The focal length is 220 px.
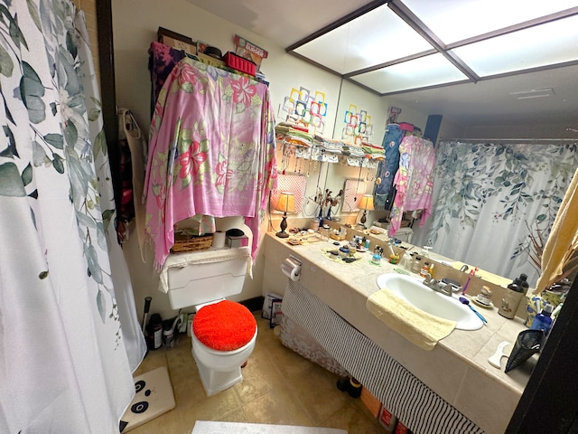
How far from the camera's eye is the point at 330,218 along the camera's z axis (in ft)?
6.79

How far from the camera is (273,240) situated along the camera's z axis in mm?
1839

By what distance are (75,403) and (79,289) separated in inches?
12.7

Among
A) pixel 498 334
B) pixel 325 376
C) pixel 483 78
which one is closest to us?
pixel 498 334

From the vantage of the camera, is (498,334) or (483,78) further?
(483,78)

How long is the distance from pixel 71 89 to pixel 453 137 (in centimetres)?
189

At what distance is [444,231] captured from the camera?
52.8 inches

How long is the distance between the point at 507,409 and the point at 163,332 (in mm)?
1934

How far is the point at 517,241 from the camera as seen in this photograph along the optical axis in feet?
3.57

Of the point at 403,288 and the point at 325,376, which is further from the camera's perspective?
the point at 325,376

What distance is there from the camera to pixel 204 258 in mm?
1424

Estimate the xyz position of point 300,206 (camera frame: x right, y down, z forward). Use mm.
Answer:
(105, -96, 2002)

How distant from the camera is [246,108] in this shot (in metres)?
1.30

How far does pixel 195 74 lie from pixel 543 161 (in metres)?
1.73

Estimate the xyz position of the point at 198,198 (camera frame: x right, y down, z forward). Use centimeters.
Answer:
(-52, -11, 125)

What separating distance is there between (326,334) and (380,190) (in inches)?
44.6

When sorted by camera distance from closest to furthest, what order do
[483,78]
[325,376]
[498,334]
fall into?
[498,334], [483,78], [325,376]

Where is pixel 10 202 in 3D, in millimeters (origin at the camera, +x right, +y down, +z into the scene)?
(-589, -30, 456)

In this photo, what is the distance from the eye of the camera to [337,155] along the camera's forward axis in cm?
188

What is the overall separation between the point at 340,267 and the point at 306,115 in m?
1.22

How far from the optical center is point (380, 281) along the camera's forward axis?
127 centimetres

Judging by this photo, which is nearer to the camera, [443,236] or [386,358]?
[386,358]

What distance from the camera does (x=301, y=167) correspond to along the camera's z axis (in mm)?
1881
